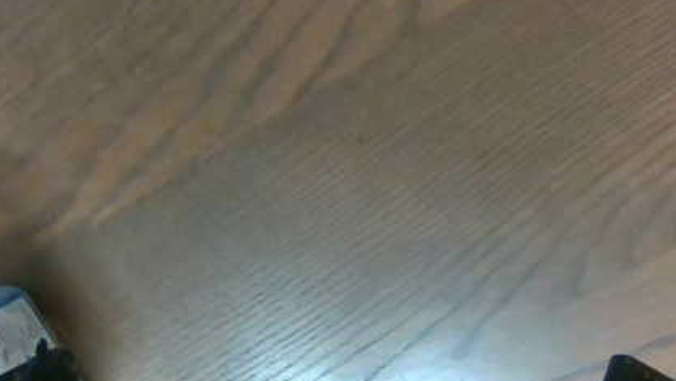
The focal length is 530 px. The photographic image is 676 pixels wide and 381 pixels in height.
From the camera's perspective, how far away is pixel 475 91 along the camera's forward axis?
11.54 inches

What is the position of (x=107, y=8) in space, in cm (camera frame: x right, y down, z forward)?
(-12.9, -10.1, 29.5)

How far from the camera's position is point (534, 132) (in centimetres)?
29.5

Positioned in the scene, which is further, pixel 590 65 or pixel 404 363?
pixel 404 363

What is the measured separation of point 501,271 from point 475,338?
4.3 cm

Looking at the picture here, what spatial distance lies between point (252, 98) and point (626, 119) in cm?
21.0

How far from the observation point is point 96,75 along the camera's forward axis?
0.300 m

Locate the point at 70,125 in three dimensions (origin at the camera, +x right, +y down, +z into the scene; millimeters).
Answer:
(-155, -37, 304)

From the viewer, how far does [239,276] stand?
0.311 meters

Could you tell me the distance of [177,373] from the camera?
0.320 meters

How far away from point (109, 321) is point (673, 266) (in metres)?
0.336

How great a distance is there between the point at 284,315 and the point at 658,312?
220mm

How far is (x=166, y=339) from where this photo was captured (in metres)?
0.317

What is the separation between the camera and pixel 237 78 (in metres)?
0.297

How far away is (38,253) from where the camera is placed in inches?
12.34

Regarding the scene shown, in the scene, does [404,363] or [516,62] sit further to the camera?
[404,363]

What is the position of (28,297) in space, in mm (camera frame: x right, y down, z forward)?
(-184, 64, 309)

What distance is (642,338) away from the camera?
30.7 cm

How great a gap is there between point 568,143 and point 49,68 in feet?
0.974

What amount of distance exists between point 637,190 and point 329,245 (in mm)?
178
